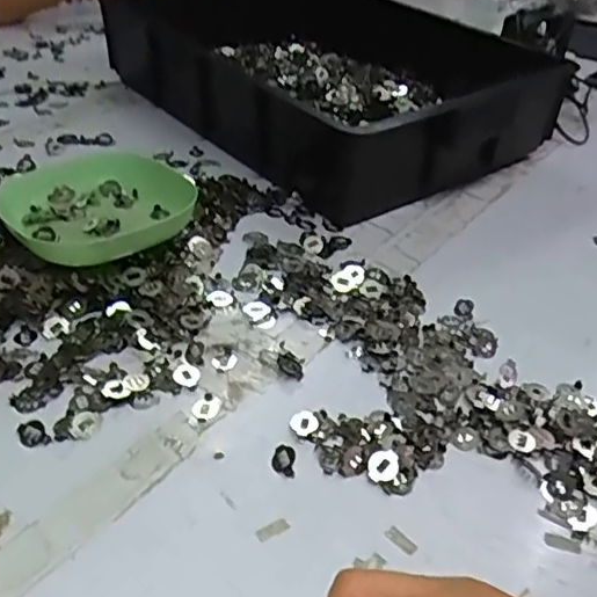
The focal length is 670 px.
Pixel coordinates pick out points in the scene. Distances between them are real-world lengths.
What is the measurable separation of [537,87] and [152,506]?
25.08 inches

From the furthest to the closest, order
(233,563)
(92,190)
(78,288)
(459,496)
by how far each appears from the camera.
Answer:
(92,190), (78,288), (459,496), (233,563)

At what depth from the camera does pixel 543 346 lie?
0.521 m

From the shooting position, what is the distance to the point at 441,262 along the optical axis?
57.6 centimetres

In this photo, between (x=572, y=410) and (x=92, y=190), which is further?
(x=92, y=190)

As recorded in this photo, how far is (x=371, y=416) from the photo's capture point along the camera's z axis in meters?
0.443

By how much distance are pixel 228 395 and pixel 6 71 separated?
687 mm

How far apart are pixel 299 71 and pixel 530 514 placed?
60.2 centimetres

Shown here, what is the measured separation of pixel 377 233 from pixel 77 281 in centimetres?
27.2

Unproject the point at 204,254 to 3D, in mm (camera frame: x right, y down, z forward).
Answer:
(-81, -38, 583)

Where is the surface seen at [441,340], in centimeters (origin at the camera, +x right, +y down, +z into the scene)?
(10.8, 3.2, 50.9)

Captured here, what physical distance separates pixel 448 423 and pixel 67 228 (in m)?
0.331

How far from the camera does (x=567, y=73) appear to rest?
2.609ft

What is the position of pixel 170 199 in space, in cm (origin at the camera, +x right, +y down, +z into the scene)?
(-11.0, -8.5, 58.5)

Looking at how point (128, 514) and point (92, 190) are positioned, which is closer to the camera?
point (128, 514)

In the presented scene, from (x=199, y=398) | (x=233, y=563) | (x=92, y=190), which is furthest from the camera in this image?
(x=92, y=190)

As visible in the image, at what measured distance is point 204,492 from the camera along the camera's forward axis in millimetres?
389

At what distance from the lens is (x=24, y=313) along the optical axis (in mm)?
492

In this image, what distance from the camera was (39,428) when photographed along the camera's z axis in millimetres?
414

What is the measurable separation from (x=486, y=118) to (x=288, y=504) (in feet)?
1.490

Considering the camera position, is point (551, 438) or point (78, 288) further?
point (78, 288)

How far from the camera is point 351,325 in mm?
515

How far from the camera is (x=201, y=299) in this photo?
52.9 cm
